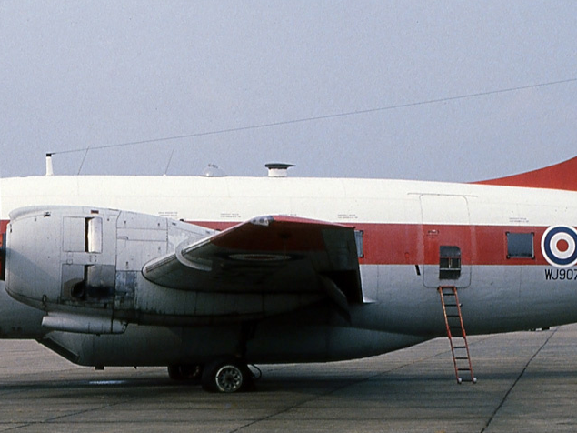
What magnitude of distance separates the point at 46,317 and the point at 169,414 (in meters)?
3.19

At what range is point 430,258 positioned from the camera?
17857mm

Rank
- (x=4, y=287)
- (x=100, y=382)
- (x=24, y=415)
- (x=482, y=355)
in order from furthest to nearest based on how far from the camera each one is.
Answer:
(x=482, y=355), (x=100, y=382), (x=4, y=287), (x=24, y=415)

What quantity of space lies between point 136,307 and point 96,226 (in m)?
1.47

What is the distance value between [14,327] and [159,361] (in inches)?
111

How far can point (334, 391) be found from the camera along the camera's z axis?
16.9 metres

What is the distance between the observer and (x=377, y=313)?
17565 millimetres

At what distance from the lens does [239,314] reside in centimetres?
1613

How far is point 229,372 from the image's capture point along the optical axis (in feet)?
54.6

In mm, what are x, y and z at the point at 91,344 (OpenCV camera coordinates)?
(-3490, 2260, 16618)

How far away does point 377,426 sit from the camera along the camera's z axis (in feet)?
39.7

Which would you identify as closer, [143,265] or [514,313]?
[143,265]

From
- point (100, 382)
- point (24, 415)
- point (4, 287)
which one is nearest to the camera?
point (24, 415)

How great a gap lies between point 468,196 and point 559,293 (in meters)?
2.59

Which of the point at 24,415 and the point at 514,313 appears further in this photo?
the point at 514,313

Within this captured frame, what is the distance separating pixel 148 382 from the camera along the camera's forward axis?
775 inches

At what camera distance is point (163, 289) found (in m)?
15.5

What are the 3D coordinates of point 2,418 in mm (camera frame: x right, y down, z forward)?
(-4096, 2892, 13373)

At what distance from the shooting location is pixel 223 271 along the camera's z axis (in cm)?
1510

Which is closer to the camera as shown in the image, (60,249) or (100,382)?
(60,249)

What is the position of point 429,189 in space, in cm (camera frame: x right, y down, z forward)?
(276, -52, 1861)

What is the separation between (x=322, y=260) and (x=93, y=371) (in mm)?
10808

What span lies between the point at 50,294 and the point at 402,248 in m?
6.54
